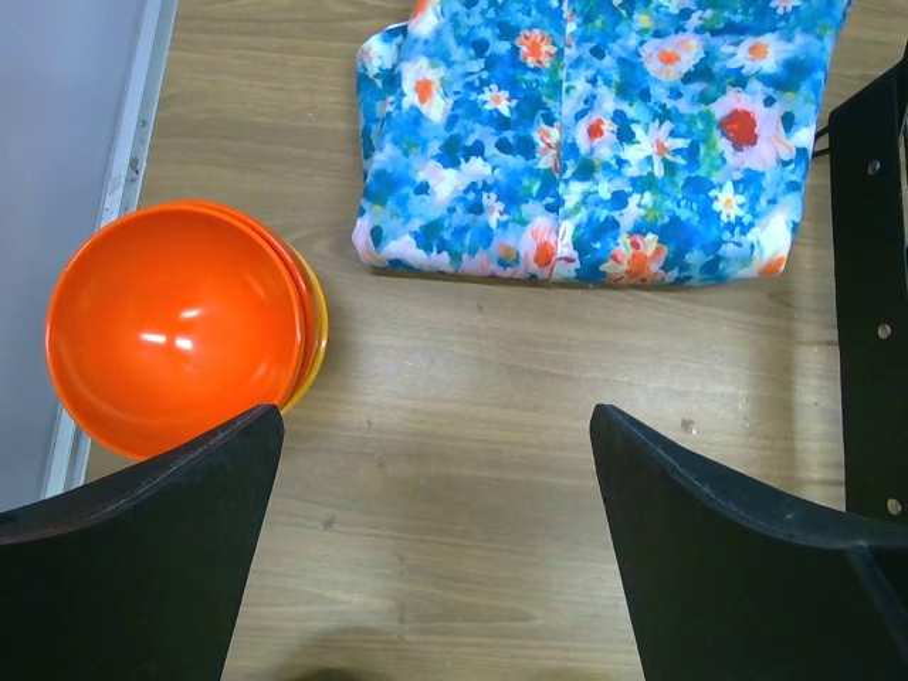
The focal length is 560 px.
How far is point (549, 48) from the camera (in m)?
0.341
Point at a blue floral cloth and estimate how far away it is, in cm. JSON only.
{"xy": [569, 141], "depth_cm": 32.5}
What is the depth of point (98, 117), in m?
0.361
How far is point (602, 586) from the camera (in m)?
0.337
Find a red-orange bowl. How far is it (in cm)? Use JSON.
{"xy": [175, 329], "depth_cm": 26.1}
